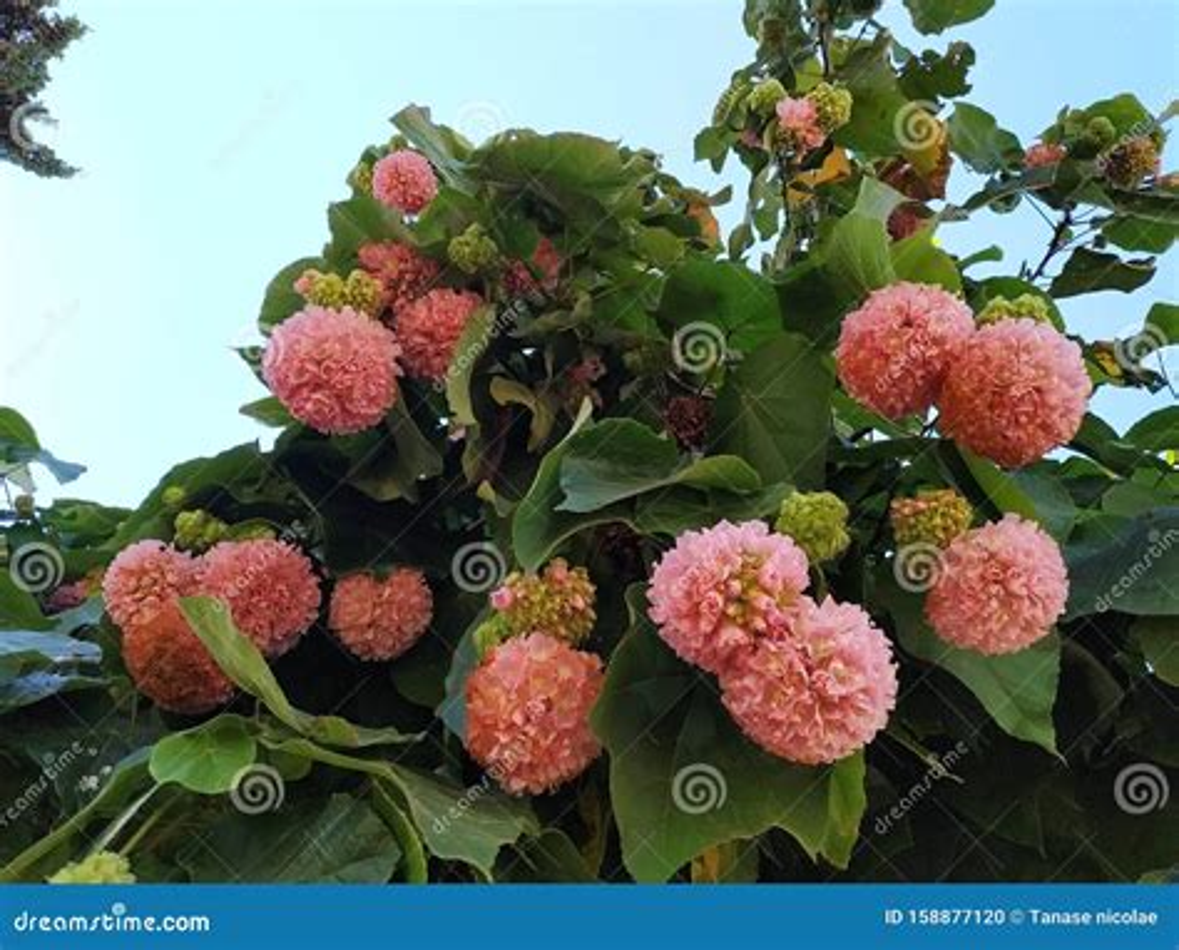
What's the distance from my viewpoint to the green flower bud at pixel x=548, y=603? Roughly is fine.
In this image, the depth of the green flower bud at pixel x=548, y=603 is roughly 1.6 metres.
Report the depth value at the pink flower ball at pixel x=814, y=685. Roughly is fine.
The distance between the camera and the pink flower ball at pixel x=814, y=685 comes out to 1.5 metres.
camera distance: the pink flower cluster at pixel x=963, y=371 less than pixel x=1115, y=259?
yes
